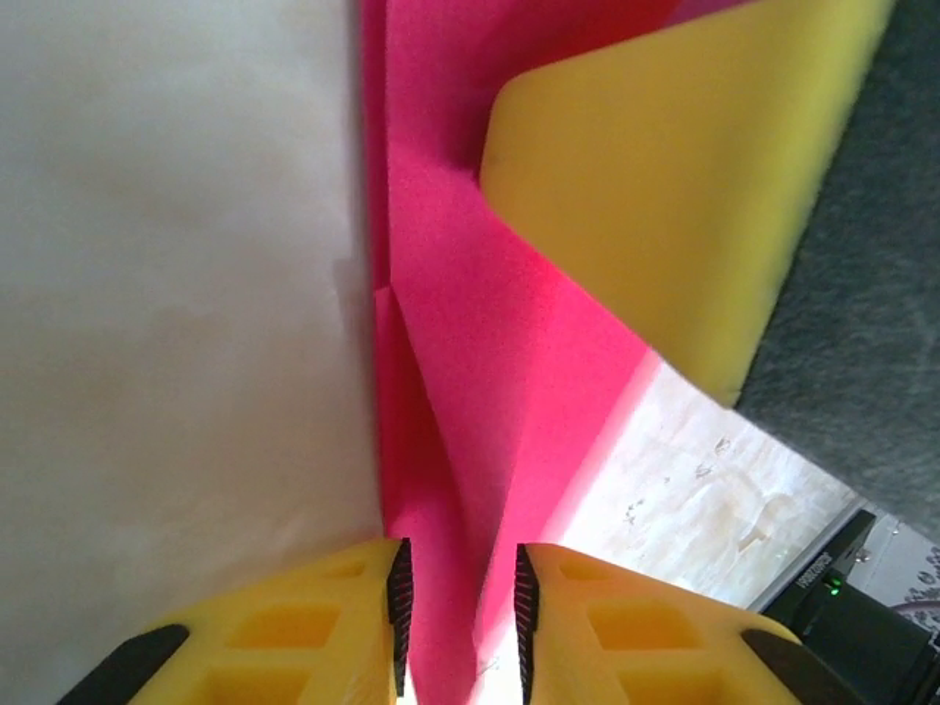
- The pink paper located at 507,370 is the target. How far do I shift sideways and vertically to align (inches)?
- Right: 0.3 inches, up: 1.0 inches
